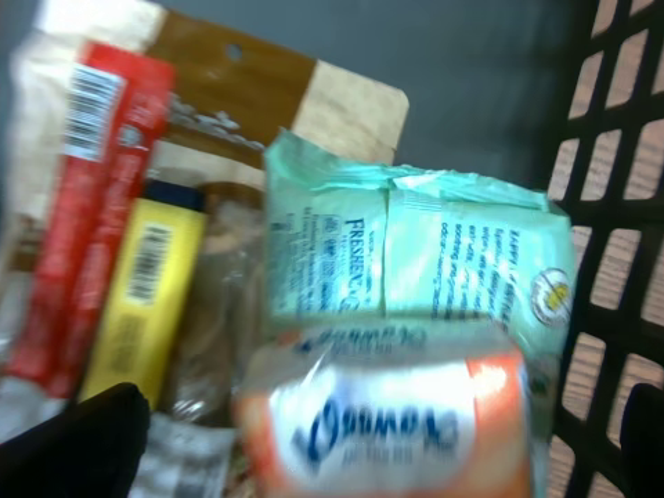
After rotating the picture half a turn, is the green packet near (404, 241) on the left or right of the yellow bottle near (168, 220)? Format: JSON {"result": "left"}
If a laser dot intended for the yellow bottle near (168, 220) fell on the green packet near (404, 241), would the dot be off to the left or right of where it should be? Format: JSON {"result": "right"}
